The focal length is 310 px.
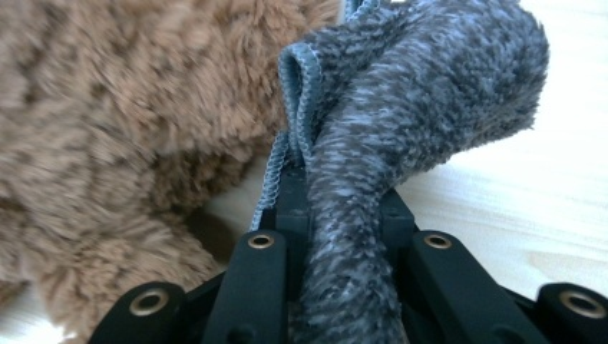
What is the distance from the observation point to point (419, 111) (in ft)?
0.266

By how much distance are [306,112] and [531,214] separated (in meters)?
0.149

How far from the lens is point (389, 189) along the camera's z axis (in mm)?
87

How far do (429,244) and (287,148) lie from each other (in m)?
0.050

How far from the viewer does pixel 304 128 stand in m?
0.086

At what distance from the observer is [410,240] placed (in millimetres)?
75

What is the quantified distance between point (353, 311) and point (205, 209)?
0.130m

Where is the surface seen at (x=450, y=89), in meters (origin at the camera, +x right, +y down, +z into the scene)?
(0.039, -0.022, 0.082)

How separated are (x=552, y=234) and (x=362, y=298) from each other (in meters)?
0.150

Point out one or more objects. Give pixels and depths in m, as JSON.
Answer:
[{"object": "grey fleece cloth", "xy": [402, 144], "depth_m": 0.081}]

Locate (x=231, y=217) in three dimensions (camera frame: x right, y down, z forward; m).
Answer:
(-0.040, 0.026, 0.175)

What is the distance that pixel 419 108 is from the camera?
3.19 inches

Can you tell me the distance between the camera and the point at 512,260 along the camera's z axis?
15.8 centimetres

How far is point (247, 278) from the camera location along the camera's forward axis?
0.060m

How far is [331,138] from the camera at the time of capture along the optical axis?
0.082 m

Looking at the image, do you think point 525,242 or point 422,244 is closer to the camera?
point 422,244

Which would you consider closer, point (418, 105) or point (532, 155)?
point (418, 105)

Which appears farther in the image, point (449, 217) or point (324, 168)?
point (449, 217)
